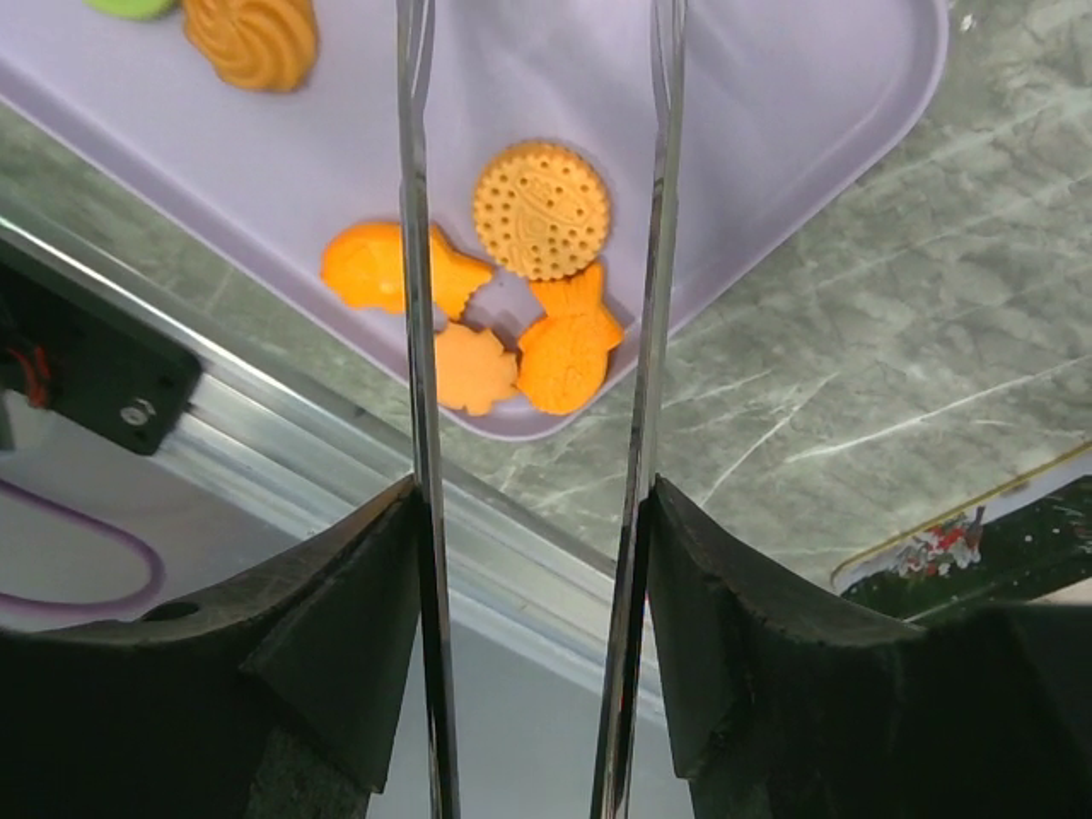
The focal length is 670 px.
What are the coordinates, in m, of the orange cookie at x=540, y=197 in a camera-centered frame with axes x right, y down, z forward?
(-0.007, -0.071, 0.227)
